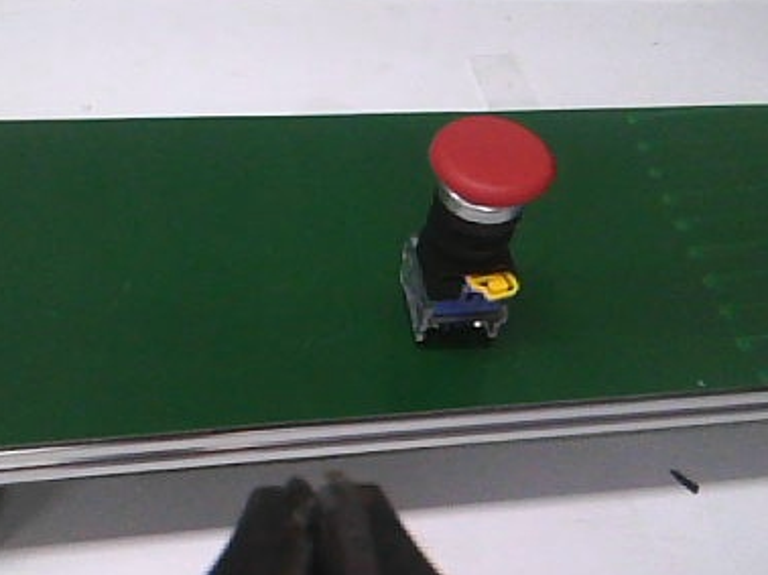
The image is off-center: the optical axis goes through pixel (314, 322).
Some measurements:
pos of the red button relative to cam, x right, y down, z forward, in inches
(2.1, -2.0, 12.0)

